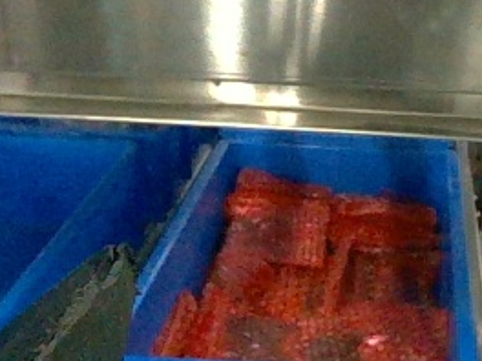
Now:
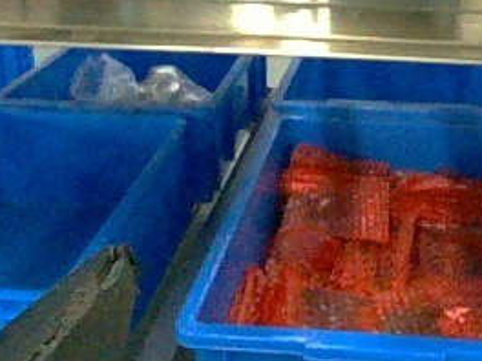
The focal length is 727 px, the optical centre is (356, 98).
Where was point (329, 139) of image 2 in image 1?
[274, 163]
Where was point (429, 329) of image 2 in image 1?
[349, 356]
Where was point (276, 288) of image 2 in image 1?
[204, 316]
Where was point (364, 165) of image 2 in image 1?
[307, 188]
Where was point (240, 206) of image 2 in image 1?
[172, 236]
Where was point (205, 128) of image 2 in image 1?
[159, 149]
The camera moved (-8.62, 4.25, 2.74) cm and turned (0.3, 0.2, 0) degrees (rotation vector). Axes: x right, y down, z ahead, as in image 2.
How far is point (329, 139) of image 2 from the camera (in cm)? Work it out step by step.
In image 1: (274, 163)
Lens distortion: small
With the camera's turn undone = (274, 163) rotated by (-0.3, -0.2, 0) degrees = (271, 167)
Disparity in x = 271 - 329 = -58 px
Pixels from centre = 271 - 356 = -85 px
Depth = (focal length * move right - pixels from centre * move ahead) / disparity = (727 * (-8.62) - (-85) * 2.74) / (-58) = (-6266.74 - (-232.9)) / (-58) = -6033.84 / (-58) = 104.0 cm
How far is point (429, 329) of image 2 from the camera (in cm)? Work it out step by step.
In image 1: (349, 356)
Lens distortion: small
With the camera's turn undone = (349, 356) rotated by (-0.3, -0.2, 0) degrees = (346, 360)
Disparity in x = 346 - 429 = -83 px
Pixels from centre = 346 - 356 = -10 px
Depth = (focal length * move right - pixels from centre * move ahead) / disparity = (727 * (-8.62) - (-10) * 2.74) / (-83) = (-6266.74 - (-27.4)) / (-83) = -6239.34 / (-83) = 75.2 cm
